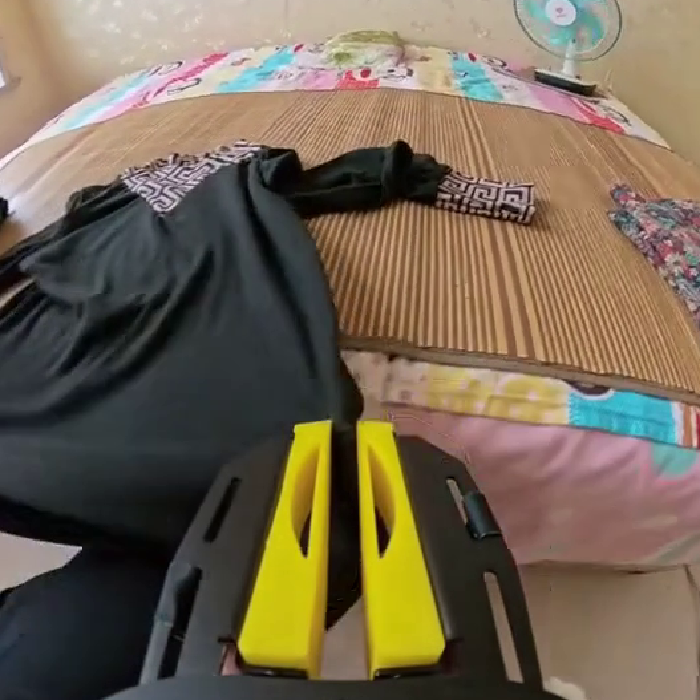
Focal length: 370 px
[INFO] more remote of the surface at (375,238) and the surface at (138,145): The surface at (138,145).
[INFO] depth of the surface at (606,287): 0.393 metres.
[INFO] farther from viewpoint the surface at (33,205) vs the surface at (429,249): The surface at (33,205).
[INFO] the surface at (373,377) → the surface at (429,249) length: 0.193 metres.
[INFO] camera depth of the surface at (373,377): 0.313 metres.
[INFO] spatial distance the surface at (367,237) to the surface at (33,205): 0.759 metres.
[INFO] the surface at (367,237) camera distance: 0.438 metres.
